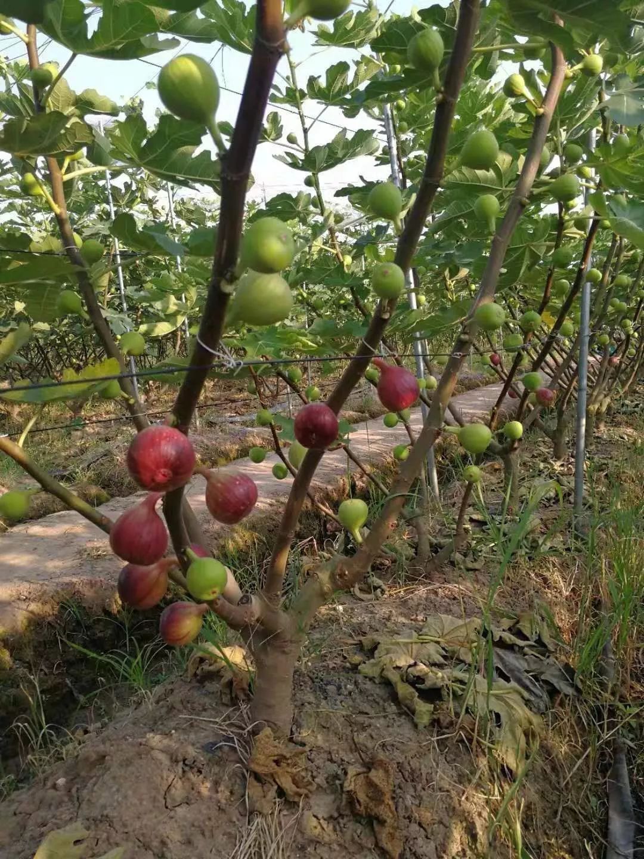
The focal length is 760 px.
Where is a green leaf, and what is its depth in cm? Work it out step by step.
Position in the image: (166, 150)
Edge pixels: (112, 130), (219, 171)
Size in pixels = √((219 - 112)² + (171 - 130)²) = 115 px
Real size ≈ 9.1 cm
Depth = focal length × real size / size in pixels = 760 × 9.1 / 115 = 60.1 cm
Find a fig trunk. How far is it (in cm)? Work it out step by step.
Position in the image: (273, 681)
Edge pixels: (272, 728), (275, 635)
Size in pixels = √((275 - 272)² + (728 - 635)²) = 93 px
Real size ≈ 9.0 cm
Depth = focal length × real size / size in pixels = 760 × 9.0 / 93 = 73.5 cm
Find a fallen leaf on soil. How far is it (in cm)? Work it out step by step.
Position in the image: (280, 765)
Edge pixels: (257, 736), (306, 794)
Size in pixels = √((306 - 257)² + (794 - 736)²) = 76 px
Real size ≈ 7.1 cm
Depth = focal length × real size / size in pixels = 760 × 7.1 / 76 = 71.0 cm
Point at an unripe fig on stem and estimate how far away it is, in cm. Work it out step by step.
Position in the image: (191, 92)
Edge pixels: (173, 58), (223, 150)
Size in pixels = √((223 - 173)² + (150 - 58)²) = 105 px
Real size ≈ 5.5 cm
Depth = focal length × real size / size in pixels = 760 × 5.5 / 105 = 39.8 cm
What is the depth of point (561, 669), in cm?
95.9
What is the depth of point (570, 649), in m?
1.000
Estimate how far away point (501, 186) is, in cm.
79.6
